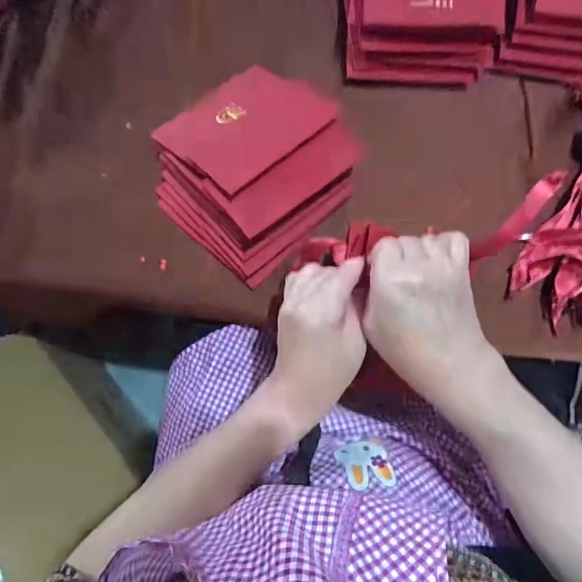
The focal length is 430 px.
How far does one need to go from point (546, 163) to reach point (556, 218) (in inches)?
4.49

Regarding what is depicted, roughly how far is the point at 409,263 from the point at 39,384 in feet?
2.645

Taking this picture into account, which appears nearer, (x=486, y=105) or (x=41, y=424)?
(x=486, y=105)

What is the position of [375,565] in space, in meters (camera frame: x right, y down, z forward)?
(0.044, 0.144, 0.226)

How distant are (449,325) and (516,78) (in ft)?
1.243

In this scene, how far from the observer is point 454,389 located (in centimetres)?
28.6

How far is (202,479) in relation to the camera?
321 millimetres

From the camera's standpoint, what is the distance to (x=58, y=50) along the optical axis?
506mm

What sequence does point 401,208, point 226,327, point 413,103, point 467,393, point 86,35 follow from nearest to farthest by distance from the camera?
point 467,393 → point 226,327 → point 86,35 → point 413,103 → point 401,208

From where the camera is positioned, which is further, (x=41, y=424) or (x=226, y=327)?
(x=41, y=424)

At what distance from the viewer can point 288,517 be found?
25.2 cm

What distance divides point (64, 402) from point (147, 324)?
0.239 m

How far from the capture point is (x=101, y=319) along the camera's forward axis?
81.3cm

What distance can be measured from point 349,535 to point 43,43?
59.3 centimetres

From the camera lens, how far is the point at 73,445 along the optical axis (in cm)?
91.0

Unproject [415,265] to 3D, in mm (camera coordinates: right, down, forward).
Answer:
(86, -18, 299)

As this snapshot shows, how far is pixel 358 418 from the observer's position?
395 millimetres

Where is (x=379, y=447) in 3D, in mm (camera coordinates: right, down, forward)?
(75, 132, 365)

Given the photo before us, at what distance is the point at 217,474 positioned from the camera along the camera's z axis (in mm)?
321

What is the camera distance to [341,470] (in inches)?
13.53

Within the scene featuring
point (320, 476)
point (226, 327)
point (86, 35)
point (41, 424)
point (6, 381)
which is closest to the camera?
point (320, 476)

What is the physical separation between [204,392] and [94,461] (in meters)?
0.676

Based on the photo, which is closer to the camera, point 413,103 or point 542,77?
point 542,77
